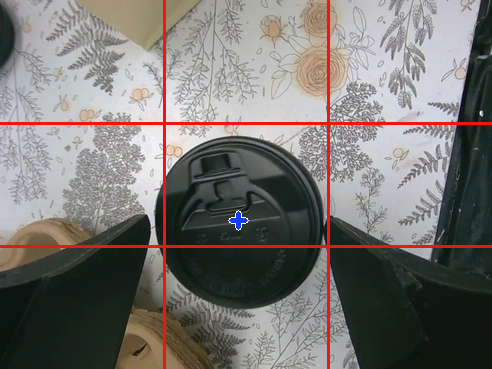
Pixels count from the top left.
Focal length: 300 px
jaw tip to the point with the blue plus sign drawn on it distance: 0.3 cm
